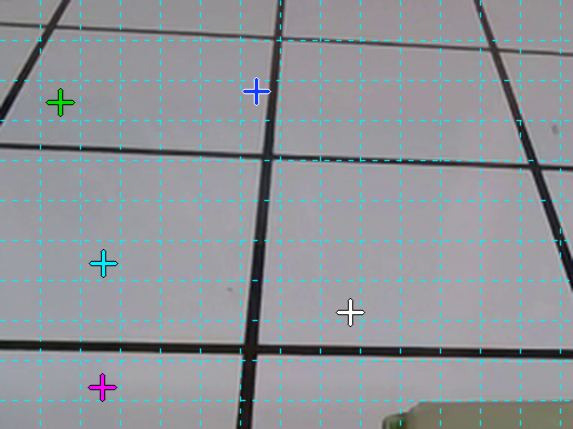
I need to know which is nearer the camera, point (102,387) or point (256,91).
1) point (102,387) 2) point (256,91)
1) point (102,387)
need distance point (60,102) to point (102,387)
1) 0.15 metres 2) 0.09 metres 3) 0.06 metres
1) 0.15 metres
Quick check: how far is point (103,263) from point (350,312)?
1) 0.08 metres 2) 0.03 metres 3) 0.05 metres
1) 0.08 metres
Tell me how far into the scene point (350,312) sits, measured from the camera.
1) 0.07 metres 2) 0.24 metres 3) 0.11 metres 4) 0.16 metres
2) 0.24 metres
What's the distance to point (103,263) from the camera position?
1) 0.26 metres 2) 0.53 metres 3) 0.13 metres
1) 0.26 metres
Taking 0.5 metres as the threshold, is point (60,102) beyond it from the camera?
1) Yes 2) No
2) No
